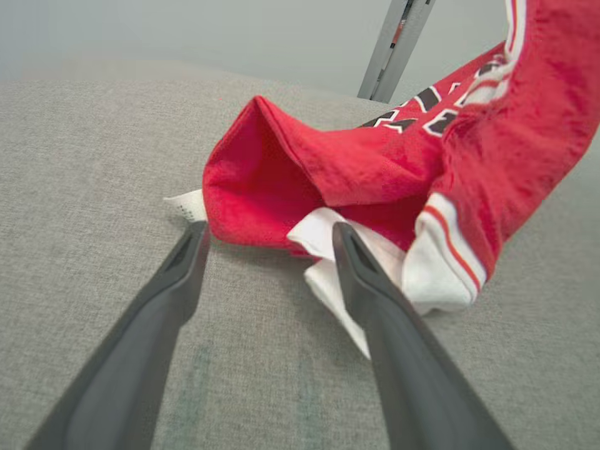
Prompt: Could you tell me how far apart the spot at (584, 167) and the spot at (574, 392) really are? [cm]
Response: About 33.7 cm

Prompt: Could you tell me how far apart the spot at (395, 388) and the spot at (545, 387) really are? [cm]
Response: About 16.6 cm

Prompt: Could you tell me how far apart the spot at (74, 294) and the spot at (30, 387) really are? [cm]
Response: About 4.3 cm

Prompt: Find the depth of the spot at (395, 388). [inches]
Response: About 2.6 in

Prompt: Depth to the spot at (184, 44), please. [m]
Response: About 0.593 m

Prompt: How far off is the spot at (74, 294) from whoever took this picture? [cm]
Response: About 13.9 cm

